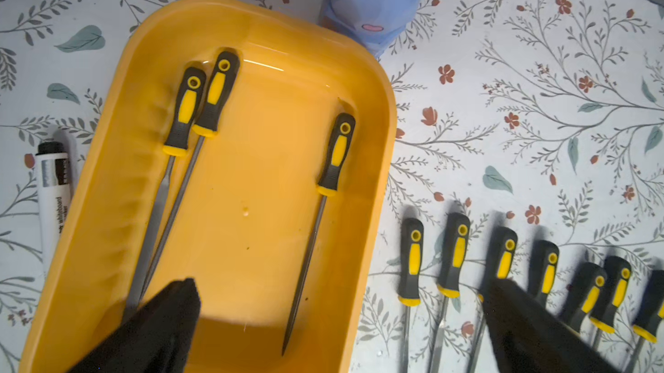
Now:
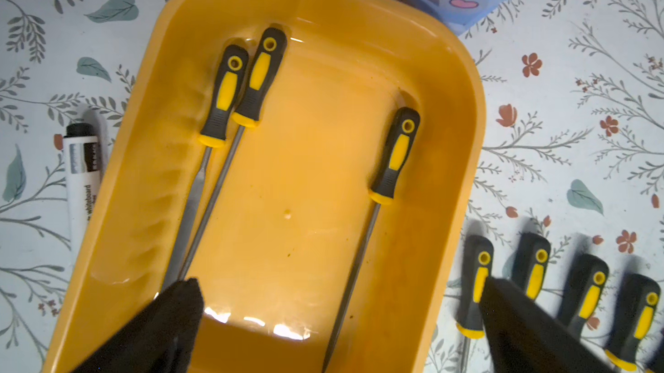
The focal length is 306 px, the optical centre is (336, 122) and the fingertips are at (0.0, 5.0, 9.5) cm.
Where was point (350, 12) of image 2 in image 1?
[291, 37]
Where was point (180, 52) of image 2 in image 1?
[144, 76]
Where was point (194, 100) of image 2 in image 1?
[158, 116]
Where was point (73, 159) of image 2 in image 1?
[45, 173]
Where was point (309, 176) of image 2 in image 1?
[263, 177]
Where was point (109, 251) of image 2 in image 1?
[80, 256]
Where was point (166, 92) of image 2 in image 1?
[132, 110]
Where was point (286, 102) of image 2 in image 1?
[241, 113]
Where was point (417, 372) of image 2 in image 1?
[348, 345]
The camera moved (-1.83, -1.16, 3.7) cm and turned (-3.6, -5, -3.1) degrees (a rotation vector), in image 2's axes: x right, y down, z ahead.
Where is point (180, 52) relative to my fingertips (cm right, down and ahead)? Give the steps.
Match in image 1: (144, 76)
Lens distortion: small
With the camera's turn undone = (144, 76) rotated by (3.6, 5, 3.1) degrees = (180, 50)
Shift in y = 50 − 52 = -2 px, too small to triangulate
Estimated depth ≈ 15.7 cm
Right of the camera ≈ -8.0 cm
Down from the camera ≈ -3.3 cm
Offset = (right, down, depth) − fingertips = (-8.0, -3.3, 15.7) − (0.0, 5.0, 9.5) = (-8.0, -8.3, 6.2) cm
Between the fingers? no
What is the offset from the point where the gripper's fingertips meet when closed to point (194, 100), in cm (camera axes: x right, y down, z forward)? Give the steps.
Match in image 1: (158, 116)
Lens distortion: small, but non-square pixels can throw off triangulation
Estimated depth ≈ 18.6 cm
Right of the camera = (x − centre x) × depth / focal length = (194 − 336) × 18.6 / 306 = -8.6 cm
Down from the camera = (y − centre y) × depth / focal length = (100 − 122) × 18.6 / 306 = -1.3 cm
Offset = (right, down, depth) − fingertips = (-8.6, -1.3, 18.6) − (0.0, 5.0, 9.5) = (-8.6, -6.3, 9.1) cm
Between the fingers? no
